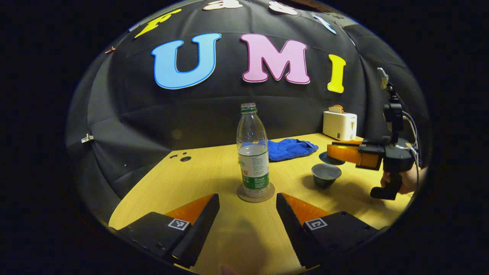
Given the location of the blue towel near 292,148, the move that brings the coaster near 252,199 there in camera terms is 16.6 cm right, 11.2 cm up and 21.7 cm forward.
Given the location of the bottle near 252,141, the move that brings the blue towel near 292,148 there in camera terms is 16.8 cm left, 3.3 cm up and 25.3 cm back.
